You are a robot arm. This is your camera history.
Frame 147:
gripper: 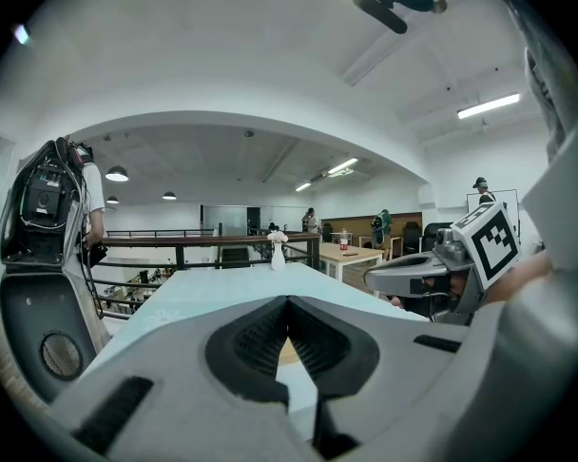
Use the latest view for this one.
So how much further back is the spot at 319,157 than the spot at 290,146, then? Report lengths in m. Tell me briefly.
0.69 metres more distance.
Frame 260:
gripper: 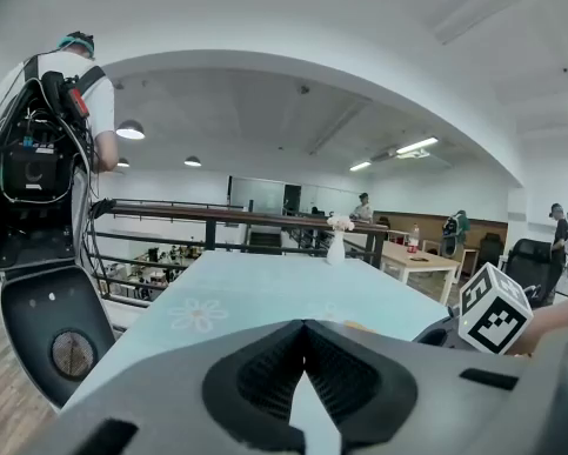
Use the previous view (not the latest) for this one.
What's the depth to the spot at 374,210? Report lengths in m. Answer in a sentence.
Its depth is about 4.47 metres.
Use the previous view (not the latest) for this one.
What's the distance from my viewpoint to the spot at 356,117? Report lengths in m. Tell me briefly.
Close to 1.69 metres.
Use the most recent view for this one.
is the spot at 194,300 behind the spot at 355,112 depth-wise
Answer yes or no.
No
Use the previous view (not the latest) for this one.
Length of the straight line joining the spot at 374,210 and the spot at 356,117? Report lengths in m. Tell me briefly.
Just about 3.50 metres.
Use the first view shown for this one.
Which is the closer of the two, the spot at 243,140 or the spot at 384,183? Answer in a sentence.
That would be the spot at 243,140.
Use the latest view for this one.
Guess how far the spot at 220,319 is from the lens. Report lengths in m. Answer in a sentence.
Its depth is about 0.42 metres.
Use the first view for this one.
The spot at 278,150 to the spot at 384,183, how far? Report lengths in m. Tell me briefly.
Estimated: 3.62 metres.
